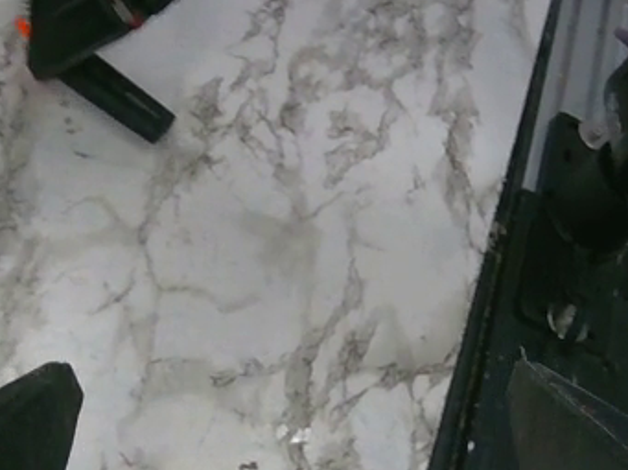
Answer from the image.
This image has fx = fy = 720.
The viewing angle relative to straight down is 37 deg.
